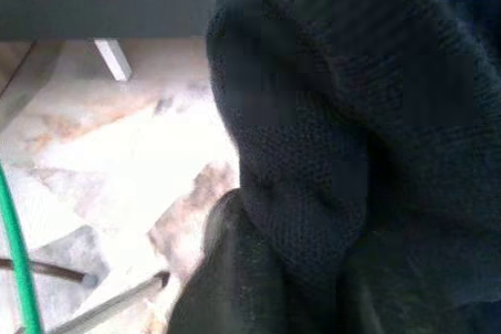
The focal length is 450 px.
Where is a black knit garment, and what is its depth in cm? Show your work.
Location: (363, 104)
Opposite edges: (238, 145), (496, 74)
Size in pixels = √((496 - 238)² + (145 - 74)²) = 268 px
True size ≈ 3.9 cm
Depth = focal length · true size / size in pixels = 450 · 3.9 / 268 = 6.5 cm
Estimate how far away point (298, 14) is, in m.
0.061
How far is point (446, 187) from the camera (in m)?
0.074
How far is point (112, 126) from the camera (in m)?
1.070
